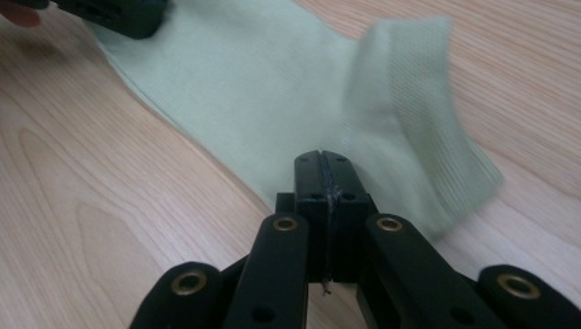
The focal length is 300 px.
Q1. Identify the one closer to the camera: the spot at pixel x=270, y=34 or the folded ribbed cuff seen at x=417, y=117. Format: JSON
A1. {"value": "folded ribbed cuff seen at x=417, y=117"}

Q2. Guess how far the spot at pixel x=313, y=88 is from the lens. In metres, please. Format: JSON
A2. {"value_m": 0.127}

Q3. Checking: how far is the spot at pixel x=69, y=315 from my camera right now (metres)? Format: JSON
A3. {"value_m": 0.114}

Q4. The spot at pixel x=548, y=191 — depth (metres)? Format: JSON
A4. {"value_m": 0.104}

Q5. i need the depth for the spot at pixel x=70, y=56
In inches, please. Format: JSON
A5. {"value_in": 6.4}

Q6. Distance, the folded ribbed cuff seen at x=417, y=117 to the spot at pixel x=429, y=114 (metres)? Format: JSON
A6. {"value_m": 0.004}

